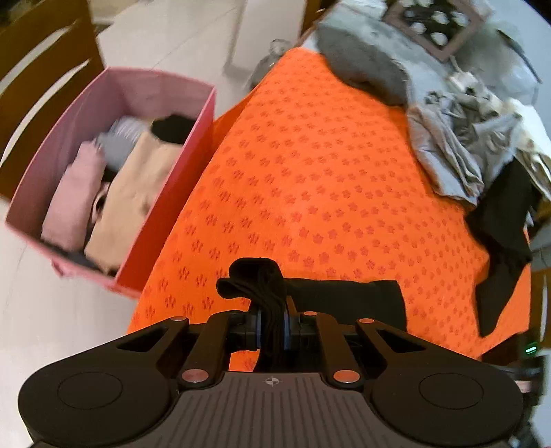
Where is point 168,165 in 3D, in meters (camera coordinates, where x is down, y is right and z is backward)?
(-0.138, -0.194, -0.442)

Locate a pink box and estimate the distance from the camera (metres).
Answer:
(165, 193), 0.363 metres

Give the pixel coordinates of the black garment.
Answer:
(348,301)

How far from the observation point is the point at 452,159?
0.306 m

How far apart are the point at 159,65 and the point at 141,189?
4.484ft

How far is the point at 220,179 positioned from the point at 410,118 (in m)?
0.318

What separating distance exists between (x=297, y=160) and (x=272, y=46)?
1043mm

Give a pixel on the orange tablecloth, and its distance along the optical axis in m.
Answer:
[310,172], 0.289 m

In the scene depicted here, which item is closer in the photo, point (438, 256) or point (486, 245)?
point (438, 256)

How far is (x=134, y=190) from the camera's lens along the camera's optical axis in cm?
40.6

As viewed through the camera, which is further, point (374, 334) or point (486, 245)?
point (486, 245)

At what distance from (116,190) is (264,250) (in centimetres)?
31.8

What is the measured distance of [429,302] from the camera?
0.291 m

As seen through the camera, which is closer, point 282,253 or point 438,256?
point 282,253

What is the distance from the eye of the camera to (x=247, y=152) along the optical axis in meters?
0.272

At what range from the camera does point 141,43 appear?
1.252 m

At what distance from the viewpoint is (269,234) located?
256mm

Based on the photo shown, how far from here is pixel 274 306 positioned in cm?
11.8

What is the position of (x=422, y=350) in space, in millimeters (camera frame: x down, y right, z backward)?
(37, 50, -69)

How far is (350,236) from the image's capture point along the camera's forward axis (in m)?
0.281
